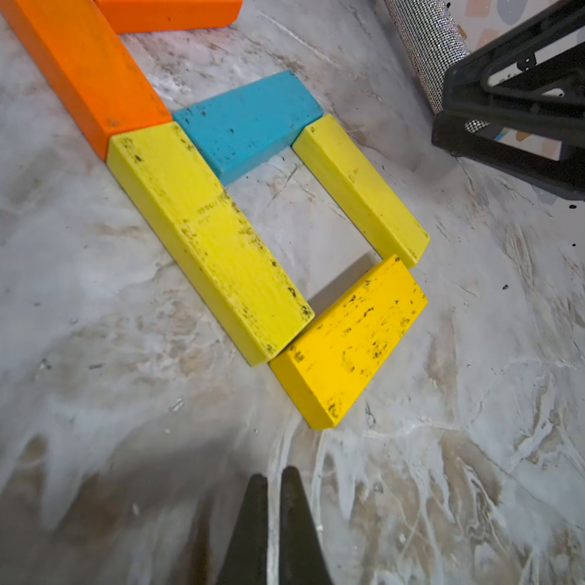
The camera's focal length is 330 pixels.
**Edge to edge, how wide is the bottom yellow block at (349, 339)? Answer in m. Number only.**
0.031

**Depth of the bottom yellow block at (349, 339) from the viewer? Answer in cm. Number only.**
13.0

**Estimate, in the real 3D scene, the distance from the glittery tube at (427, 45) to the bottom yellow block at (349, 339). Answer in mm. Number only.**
294

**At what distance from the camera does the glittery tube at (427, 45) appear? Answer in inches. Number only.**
11.3

